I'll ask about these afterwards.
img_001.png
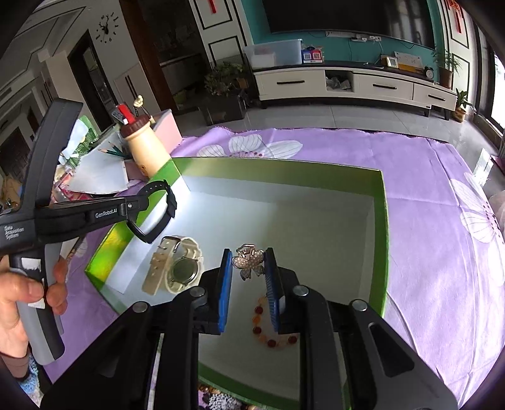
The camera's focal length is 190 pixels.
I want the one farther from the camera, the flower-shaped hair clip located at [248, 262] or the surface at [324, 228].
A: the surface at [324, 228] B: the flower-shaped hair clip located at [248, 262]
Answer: A
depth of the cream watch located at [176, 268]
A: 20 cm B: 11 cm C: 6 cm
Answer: A
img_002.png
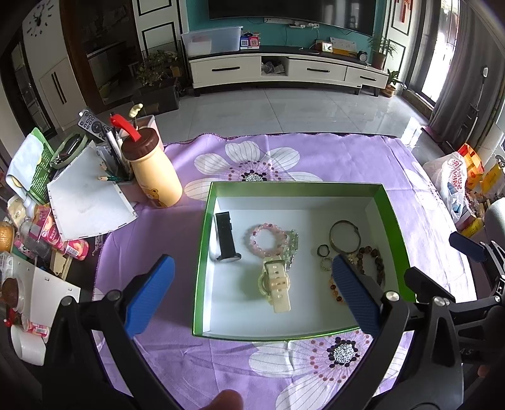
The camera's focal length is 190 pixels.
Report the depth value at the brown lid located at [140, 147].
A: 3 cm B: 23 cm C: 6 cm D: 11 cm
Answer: B
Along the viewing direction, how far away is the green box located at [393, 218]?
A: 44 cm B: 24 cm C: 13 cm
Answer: B
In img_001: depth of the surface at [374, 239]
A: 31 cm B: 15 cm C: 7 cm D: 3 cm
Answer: B
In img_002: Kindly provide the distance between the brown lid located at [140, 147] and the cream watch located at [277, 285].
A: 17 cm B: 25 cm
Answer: B
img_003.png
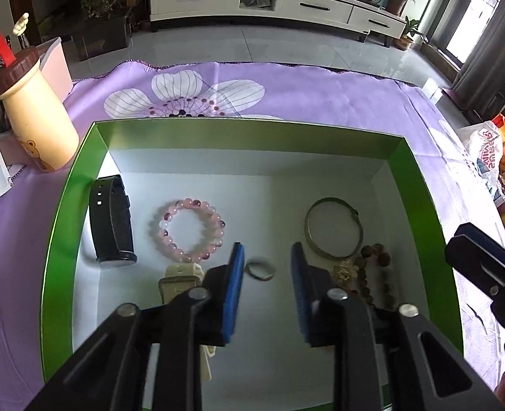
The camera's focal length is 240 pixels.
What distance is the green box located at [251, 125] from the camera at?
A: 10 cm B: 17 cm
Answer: B
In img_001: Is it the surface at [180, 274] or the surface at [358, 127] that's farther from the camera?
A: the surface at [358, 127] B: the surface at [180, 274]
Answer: A
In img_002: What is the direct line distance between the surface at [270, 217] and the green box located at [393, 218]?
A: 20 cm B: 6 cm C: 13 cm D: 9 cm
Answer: A
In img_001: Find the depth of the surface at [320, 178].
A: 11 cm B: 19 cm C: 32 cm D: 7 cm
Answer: B
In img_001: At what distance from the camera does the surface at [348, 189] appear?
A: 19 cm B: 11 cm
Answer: A
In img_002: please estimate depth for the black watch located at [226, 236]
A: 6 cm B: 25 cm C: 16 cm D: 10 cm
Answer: B
